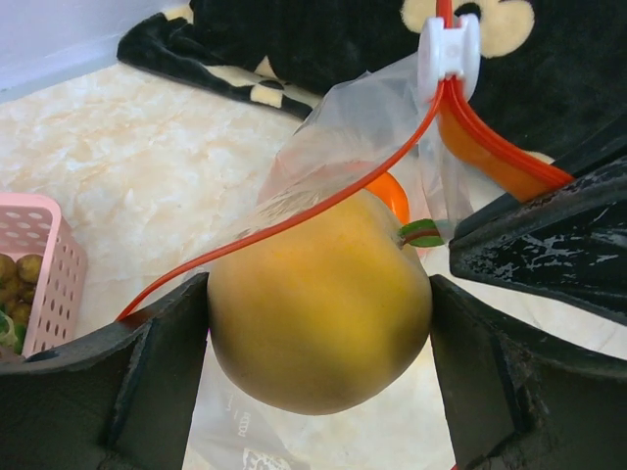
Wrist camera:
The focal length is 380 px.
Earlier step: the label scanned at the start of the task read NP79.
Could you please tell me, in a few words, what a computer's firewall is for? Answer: Blocking unwanted network traffic
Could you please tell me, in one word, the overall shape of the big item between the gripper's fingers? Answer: Round
Robot, how far are your fingertips from the yellow fruit at (318, 294)? A rough figure will do. Answer: approximately 0.05 metres
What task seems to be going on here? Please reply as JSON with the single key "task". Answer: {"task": "handling a yellow fruit and a clear drawstring bag"}
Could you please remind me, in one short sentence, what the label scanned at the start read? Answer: The label read NP79.
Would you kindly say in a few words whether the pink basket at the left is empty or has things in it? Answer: It has things in it
